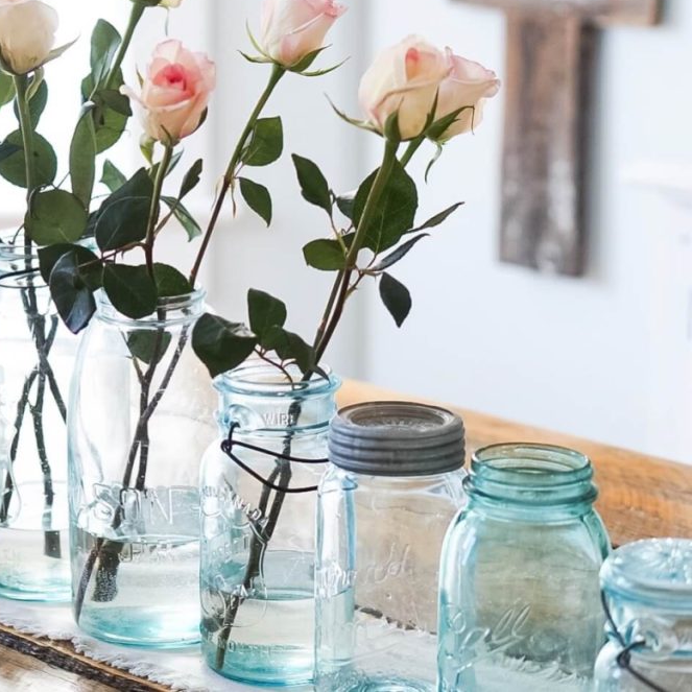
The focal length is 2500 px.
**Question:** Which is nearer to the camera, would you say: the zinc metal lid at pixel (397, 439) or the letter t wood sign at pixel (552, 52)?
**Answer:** zinc metal lid

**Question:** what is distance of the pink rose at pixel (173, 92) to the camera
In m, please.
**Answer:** 1.43

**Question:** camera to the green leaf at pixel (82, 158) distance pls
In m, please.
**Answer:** 1.53

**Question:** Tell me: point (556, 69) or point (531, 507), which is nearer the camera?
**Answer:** point (531, 507)

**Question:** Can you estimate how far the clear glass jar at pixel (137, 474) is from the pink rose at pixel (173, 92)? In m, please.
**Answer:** 0.26

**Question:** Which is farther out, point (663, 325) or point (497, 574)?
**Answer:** point (663, 325)

